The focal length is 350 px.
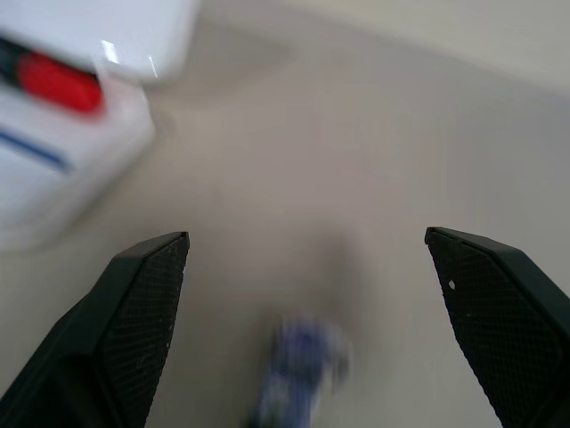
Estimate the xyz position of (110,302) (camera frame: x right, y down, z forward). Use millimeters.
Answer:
(-30, 16, 62)

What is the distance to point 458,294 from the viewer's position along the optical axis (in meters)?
0.084

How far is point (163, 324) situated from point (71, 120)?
0.139 meters

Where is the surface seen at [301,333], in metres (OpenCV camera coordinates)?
(0.007, 0.041, 0.118)

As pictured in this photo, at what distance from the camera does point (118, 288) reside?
0.064m

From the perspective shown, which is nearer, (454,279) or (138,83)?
(454,279)

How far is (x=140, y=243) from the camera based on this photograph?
0.087 metres

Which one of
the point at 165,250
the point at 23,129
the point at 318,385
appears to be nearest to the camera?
the point at 165,250

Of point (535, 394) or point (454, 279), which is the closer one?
point (535, 394)

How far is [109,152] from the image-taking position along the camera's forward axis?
0.535 ft

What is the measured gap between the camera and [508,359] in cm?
6.6

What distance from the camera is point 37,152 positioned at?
0.156m

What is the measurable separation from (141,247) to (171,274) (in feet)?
0.033

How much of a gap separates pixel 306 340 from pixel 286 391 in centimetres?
1.7

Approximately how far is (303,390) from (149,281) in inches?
2.52

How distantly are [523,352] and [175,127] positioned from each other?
167 mm

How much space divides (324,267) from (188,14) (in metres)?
0.146

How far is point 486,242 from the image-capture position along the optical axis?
80 millimetres

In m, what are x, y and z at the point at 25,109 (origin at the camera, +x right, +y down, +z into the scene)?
(-0.125, -0.051, 0.172)

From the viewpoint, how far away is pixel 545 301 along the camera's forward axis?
61mm

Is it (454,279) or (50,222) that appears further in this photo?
(50,222)

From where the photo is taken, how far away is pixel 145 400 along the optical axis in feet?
0.226

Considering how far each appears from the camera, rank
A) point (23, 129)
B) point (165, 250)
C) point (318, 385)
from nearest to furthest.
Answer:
point (165, 250) → point (318, 385) → point (23, 129)
